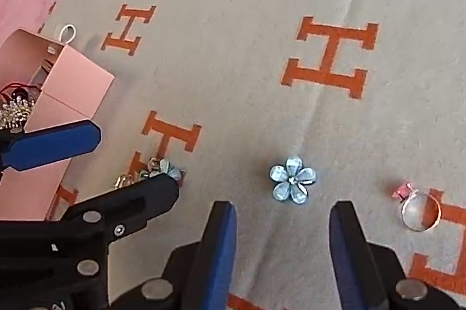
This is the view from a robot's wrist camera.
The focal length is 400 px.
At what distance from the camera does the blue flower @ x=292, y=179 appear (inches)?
I'd estimate 7.3in.
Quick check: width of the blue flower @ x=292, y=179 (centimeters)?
I'd estimate 2.2cm.
